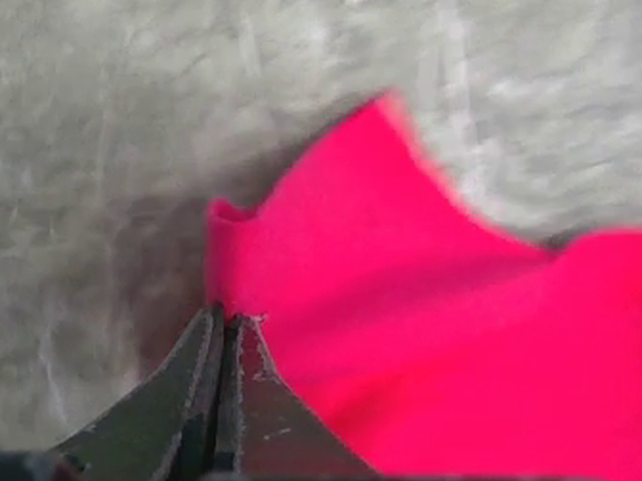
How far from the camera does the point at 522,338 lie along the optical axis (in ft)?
1.114

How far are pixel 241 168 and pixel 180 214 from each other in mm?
28

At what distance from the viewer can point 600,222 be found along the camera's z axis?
38.0 cm

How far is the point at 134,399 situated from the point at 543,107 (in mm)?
293

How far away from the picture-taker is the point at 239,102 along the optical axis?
24.9cm

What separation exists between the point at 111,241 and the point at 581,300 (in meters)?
0.234

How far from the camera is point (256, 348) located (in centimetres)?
12.1

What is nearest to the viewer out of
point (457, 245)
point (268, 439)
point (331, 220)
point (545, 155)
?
point (268, 439)

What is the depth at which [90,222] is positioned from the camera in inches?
8.60

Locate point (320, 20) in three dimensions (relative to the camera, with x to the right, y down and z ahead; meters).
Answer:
(-0.001, -0.079, 0.268)

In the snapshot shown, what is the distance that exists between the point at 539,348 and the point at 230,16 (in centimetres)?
20.5

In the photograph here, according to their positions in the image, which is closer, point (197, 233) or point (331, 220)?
point (197, 233)

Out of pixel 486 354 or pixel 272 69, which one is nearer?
pixel 272 69

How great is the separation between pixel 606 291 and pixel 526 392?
0.071m

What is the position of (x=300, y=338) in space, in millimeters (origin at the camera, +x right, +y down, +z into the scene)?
(-7, 33, 251)

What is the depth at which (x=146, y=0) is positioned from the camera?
22.7 cm

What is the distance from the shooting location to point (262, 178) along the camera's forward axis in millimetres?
256

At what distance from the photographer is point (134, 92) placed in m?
0.225

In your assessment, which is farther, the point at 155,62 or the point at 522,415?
the point at 522,415

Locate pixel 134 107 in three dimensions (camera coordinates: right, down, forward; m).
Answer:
(-0.057, -0.041, 0.225)

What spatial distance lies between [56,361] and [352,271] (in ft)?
0.351

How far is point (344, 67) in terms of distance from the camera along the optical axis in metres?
0.276

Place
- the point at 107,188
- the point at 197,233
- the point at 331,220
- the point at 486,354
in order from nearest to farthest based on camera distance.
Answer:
the point at 107,188
the point at 197,233
the point at 331,220
the point at 486,354
